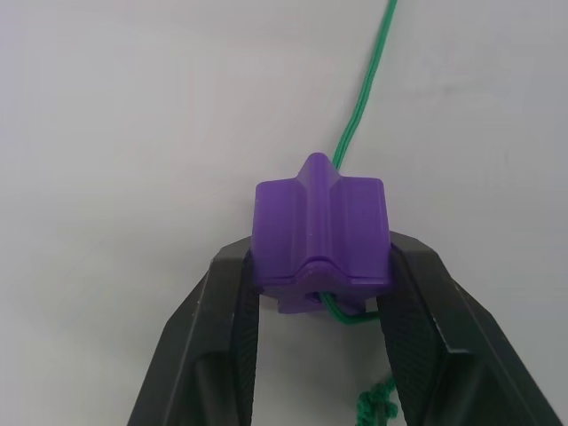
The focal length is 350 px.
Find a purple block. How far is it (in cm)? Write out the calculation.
Position in the image: (322, 239)
Edge pixels: (252, 235), (388, 230)
Size in pixels = sqrt((388 - 252)^2 + (235 - 230)^2) = 136 px
Physical size ≈ 3.1 cm
Depth = focal length * physical size / size in pixels = 350 * 3.1 / 136 = 8.0 cm
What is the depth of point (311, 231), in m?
0.076
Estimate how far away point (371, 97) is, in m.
0.116
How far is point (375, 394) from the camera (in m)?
0.087
